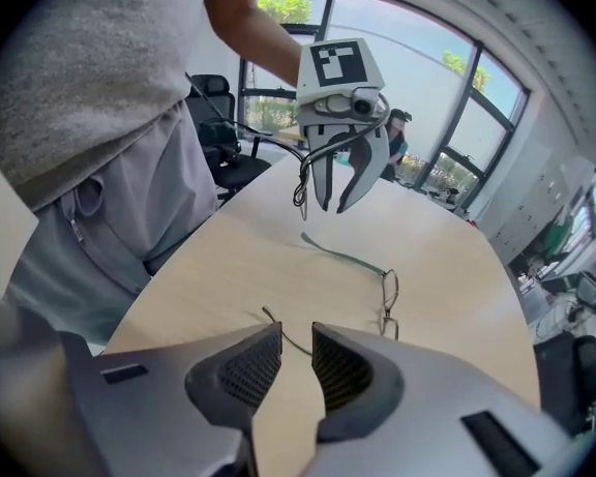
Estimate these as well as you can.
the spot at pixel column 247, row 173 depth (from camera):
45in
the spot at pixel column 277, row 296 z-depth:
8in
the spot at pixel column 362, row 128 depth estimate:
6in
